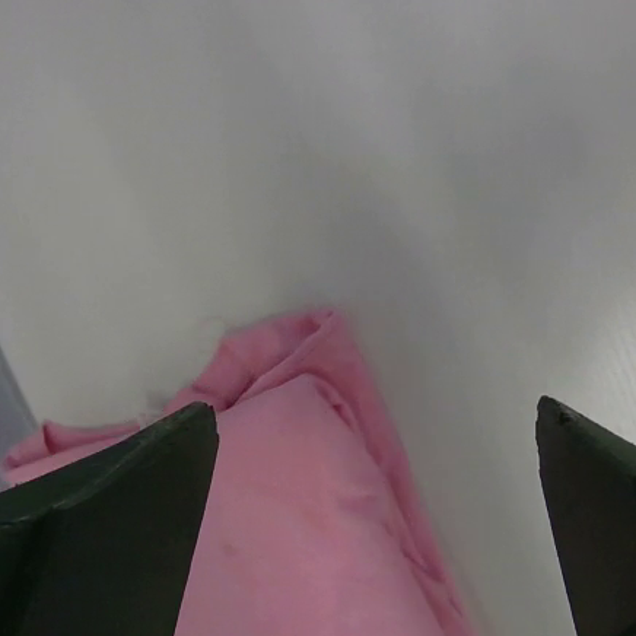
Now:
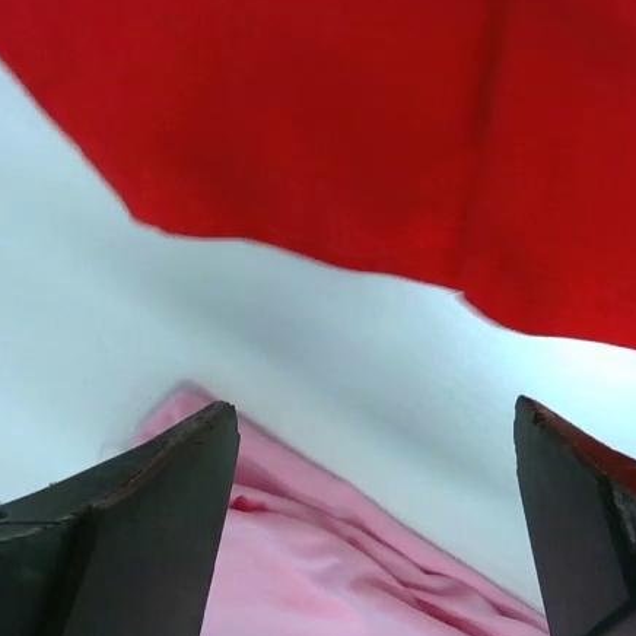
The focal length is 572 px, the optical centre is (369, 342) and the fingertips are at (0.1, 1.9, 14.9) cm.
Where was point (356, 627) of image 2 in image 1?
[338, 564]
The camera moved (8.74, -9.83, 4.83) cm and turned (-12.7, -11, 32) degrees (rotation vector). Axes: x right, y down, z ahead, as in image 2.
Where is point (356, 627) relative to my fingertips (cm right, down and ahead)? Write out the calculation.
Same point in image 1: (338, 564)
Lens distortion: small
Without the rotation = (338, 564) rotated by (12.7, 11, -32) degrees = (527, 391)
Parallax in y = 391 − 627 = -236 px
Pixels from centre = 391 − 342 = 49 px
Depth = (focal length × move down − pixels from centre × move ahead) ÷ parallax = (572 × (-9.83) − 49 × 4.83) ÷ (-236) = (-5622.76 − 236.67) ÷ (-236) = -5859.43 ÷ (-236) = 24.8 cm
Right of the camera = (x − centre x) × depth ÷ focal length = (356 − 369) × 24.8 ÷ 572 = -0.6 cm
Down from the camera = (y − centre y) × depth ÷ focal length = (627 − 342) × 24.8 ÷ 572 = 12.4 cm
Offset = (right, down, depth) − fingertips = (-0.6, 12.4, 24.8) − (0.1, 1.9, 14.9) = (-0.7, 10.5, 9.9) cm
Would the fingertips close on that exact spot? no
